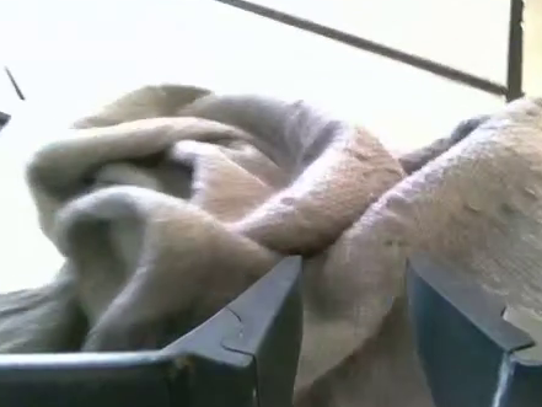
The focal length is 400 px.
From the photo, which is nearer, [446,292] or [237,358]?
[237,358]

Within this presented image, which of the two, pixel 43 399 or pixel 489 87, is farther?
pixel 489 87

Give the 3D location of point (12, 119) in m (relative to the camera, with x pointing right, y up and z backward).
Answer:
(-0.200, 0.065, -0.337)

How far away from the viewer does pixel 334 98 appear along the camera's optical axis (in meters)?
1.551

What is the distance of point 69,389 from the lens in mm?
38

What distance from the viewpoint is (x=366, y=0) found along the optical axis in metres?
1.855

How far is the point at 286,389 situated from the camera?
0.272 ft

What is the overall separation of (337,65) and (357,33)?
239mm

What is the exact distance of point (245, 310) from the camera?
0.242ft

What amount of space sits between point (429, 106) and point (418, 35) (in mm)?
428

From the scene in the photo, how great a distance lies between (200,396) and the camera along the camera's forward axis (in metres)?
0.040

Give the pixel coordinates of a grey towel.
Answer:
(326, 191)

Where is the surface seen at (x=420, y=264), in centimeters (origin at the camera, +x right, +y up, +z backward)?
(3.7, -1.5, -9.5)

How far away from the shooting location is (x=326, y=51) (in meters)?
1.669

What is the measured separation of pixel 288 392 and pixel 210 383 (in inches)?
1.89

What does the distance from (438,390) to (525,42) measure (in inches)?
91.50

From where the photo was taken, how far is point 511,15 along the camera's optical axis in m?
1.946

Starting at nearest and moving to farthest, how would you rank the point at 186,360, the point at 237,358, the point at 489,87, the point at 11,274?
the point at 186,360
the point at 237,358
the point at 11,274
the point at 489,87
